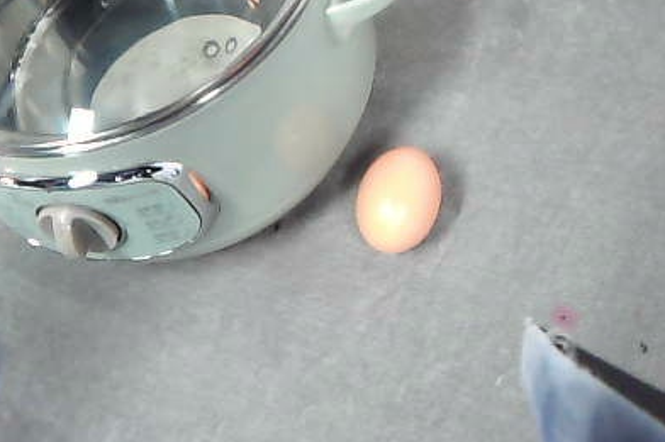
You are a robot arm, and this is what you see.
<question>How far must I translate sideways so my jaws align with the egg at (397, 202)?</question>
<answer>right: 0.061 meters</answer>
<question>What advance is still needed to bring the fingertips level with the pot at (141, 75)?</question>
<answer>0.361 meters</answer>
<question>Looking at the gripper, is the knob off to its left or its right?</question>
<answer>left</answer>
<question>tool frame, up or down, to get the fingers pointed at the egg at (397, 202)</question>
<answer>down</answer>
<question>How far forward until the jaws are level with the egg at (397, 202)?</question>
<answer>0.243 meters</answer>
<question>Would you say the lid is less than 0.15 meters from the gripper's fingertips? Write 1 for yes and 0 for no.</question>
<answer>0</answer>
